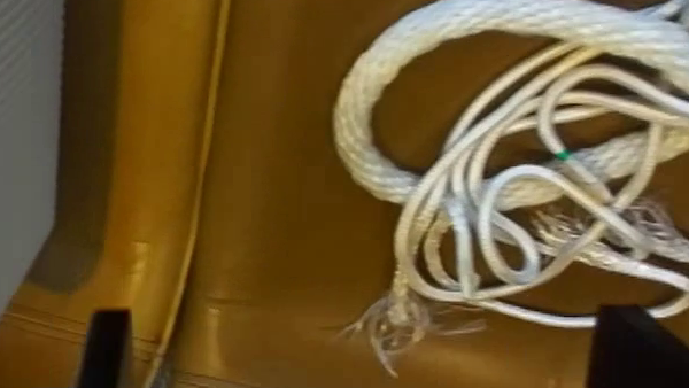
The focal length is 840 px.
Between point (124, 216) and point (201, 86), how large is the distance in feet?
0.285

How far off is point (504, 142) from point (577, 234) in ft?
0.202

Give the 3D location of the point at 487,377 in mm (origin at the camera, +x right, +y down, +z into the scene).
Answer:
(77, 101, 476)

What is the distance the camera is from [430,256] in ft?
1.446

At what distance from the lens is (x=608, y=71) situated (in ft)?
1.279

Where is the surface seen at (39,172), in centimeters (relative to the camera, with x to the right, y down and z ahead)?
(-14.9, -1.1, 39.8)

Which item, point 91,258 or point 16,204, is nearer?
point 16,204

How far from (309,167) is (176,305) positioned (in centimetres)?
11.0

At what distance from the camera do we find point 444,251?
1.450ft

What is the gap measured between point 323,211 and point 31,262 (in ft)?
0.503

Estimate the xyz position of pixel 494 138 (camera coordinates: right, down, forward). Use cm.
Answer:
(6.7, -2.5, 40.6)

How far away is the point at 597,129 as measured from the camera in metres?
0.407

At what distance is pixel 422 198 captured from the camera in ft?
1.372

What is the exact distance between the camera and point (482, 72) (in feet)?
1.297

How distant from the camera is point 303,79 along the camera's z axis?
1.316ft

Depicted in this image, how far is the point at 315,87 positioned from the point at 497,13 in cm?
8.6

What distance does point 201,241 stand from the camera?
1.470ft

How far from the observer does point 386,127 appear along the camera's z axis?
16.19 inches

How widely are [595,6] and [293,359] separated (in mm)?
237

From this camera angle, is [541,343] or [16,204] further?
[541,343]

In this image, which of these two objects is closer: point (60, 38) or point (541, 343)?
point (60, 38)
